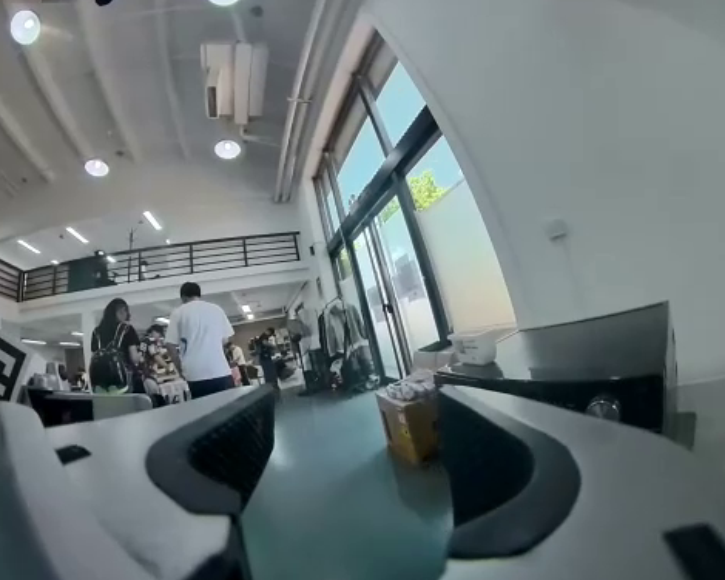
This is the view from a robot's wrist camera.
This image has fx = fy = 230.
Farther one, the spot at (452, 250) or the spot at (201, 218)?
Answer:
The spot at (201, 218), I'd say.
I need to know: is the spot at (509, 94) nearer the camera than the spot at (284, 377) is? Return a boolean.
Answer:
true
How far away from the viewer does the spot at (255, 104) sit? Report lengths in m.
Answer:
Close to 3.18 meters.
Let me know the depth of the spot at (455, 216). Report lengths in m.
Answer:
1.86 meters from the camera.
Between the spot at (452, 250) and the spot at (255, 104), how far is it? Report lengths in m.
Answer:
About 4.17 meters apart.
